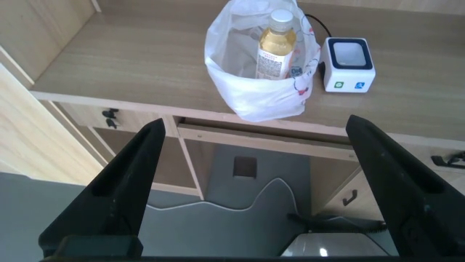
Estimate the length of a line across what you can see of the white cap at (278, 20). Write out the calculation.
Real size ≈ 3.5 cm
Opposite edges: (269, 20), (291, 20)
Apparent size = 291 - 269 = 22 px
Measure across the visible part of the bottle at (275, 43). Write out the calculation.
Real size ≈ 6.1 cm
Opposite edges: (259, 42), (294, 46)
Apparent size = √((294 - 259)² + (46 - 42)²) = 35 px
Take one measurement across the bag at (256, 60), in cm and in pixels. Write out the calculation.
Real size ≈ 22.1 cm
Opposite edges: (205, 60), (318, 60)
Apparent size = 318 - 205 = 113 px
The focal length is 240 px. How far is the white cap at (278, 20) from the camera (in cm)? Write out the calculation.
Distance = focal length × real size / apparent size = 240 × 3.5 / 22 = 38.2 cm
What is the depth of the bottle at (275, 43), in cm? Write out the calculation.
Distance = focal length × real size / apparent size = 240 × 6.1 / 35 = 41.8 cm
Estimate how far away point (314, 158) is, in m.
1.140
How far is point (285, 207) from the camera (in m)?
1.082
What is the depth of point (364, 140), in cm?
11.2
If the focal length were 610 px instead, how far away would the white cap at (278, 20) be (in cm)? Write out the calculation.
Distance = focal length × real size / apparent size = 610 × 3.5 / 22 = 97.0 cm
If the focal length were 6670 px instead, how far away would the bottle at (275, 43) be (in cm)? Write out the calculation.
Distance = focal length × real size / apparent size = 6670 × 6.1 / 35 = 1162.5 cm
